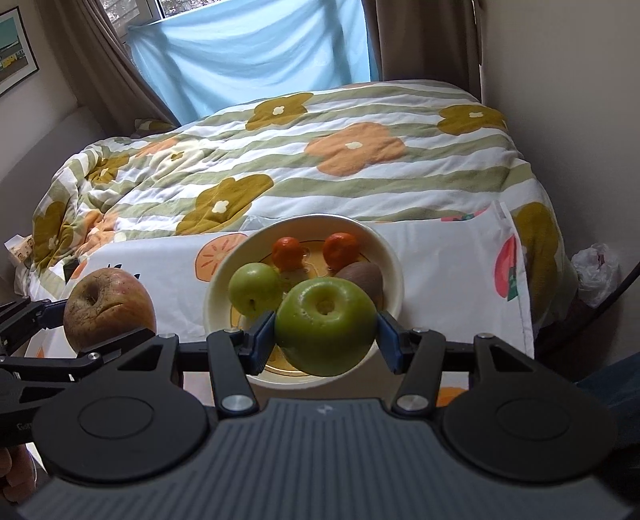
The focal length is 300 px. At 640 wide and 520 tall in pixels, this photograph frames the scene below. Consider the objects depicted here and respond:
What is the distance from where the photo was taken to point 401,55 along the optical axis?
113.3 cm

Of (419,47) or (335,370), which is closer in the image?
(335,370)

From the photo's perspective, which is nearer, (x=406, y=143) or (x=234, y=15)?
(x=406, y=143)

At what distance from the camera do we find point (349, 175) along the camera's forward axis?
0.755m

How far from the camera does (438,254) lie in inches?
12.42

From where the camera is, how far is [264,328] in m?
0.116

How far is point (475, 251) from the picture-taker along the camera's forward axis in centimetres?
30.3

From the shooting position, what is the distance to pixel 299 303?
12.5cm

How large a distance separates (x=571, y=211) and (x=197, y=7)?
73.90 inches

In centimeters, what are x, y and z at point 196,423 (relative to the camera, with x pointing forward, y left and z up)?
(4.7, 2.5, -3.5)

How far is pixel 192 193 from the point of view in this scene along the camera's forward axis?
89.0 cm

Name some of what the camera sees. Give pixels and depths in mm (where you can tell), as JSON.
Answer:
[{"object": "large green apple", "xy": [326, 326], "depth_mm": 116}, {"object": "kiwi", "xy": [362, 277]}, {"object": "smaller green apple", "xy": [255, 287], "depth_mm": 274}, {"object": "fruit-printed white cloth", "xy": [440, 256], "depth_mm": 314}, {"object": "flowered quilt", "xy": [340, 159], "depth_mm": 800}]

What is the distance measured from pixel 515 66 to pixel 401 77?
0.585 meters

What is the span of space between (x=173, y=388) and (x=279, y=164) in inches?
33.05

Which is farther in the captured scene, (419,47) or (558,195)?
(419,47)

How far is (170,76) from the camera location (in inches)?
53.78

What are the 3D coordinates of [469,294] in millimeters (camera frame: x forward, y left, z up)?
(274, -147, -48)

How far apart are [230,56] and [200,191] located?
37.39 inches
